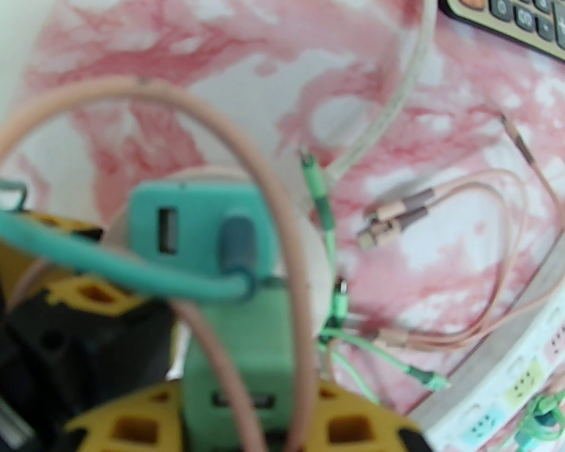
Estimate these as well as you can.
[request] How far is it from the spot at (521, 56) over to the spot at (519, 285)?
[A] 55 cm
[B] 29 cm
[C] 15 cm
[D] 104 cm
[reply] [C] 15 cm
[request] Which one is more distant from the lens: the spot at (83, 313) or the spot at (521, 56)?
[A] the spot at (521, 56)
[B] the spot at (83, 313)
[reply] [A] the spot at (521, 56)
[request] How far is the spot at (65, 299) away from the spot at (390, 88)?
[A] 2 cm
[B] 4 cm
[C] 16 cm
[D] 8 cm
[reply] [C] 16 cm
